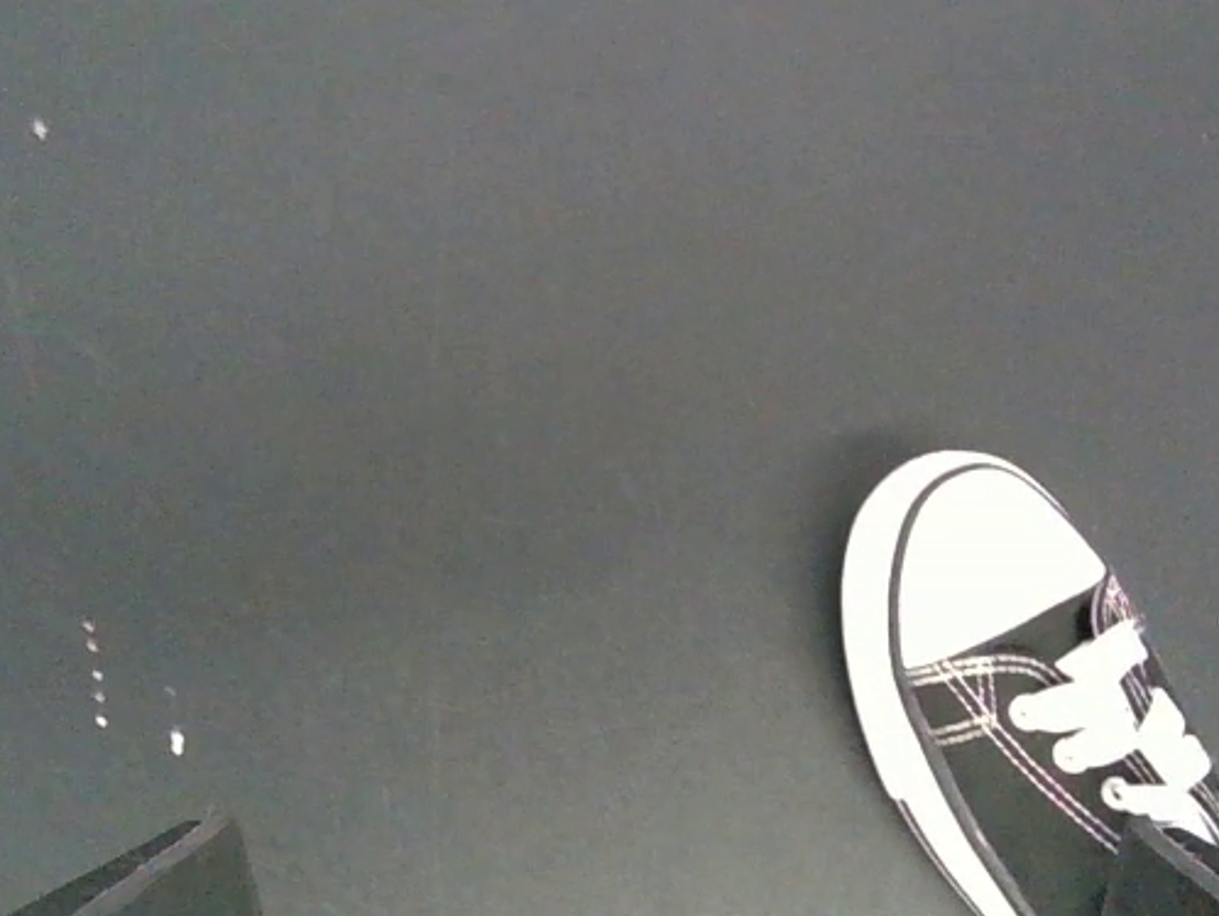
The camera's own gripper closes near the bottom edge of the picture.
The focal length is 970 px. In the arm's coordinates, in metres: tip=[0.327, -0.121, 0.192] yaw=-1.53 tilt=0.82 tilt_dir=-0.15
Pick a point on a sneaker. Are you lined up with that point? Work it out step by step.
Sneaker: pixel (1004, 687)
Where the gripper would land if lowered vertically: (552, 892)
Error right in the picture ≈ 0.119 m
Error up in the picture ≈ 0.054 m
Picture right, in the arm's axes = (cos(yaw), sin(yaw)) = (cos(-1.53), sin(-1.53)) = (0.041, -0.999)
Picture up, in the arm's axes = (-sin(yaw), cos(yaw)) = (0.999, 0.041)
Move = error right × picture right + error up × picture up = 0.119 × (0.041, -0.999) + 0.054 × (0.999, 0.041) = (0.059, -0.117) m
Goal = tip + move = (0.327, -0.121) + (0.059, -0.117) = (0.386, -0.238) m
Distance to move = √(0.059² + (-0.117)²) = 0.131 m
Lined up (within 0.02 m)? 0.131 ≥ 0.02, so no
